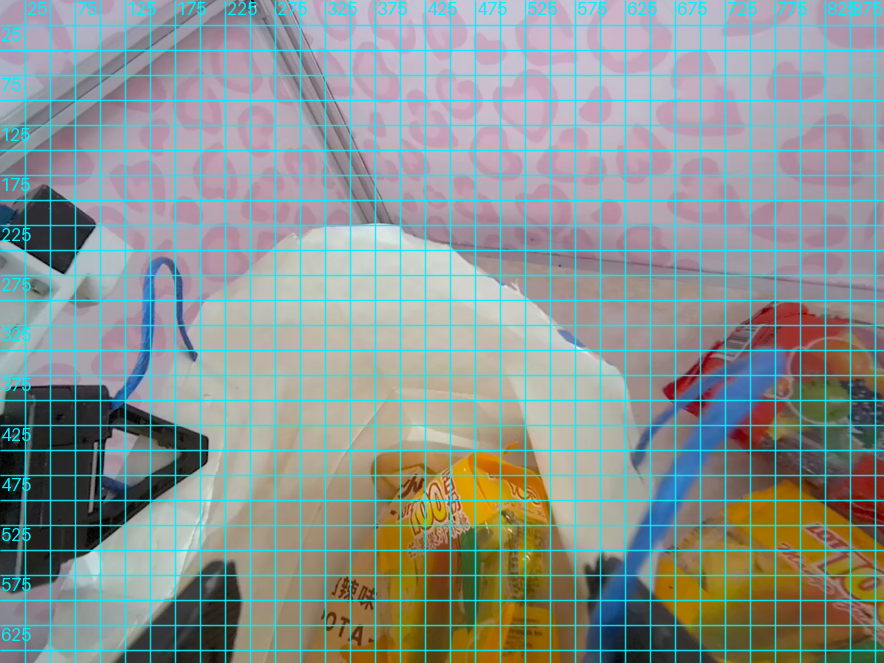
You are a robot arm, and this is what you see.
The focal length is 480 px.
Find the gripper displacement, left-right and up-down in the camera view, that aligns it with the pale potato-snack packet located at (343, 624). 1.8 inches to the left, 10.2 inches down
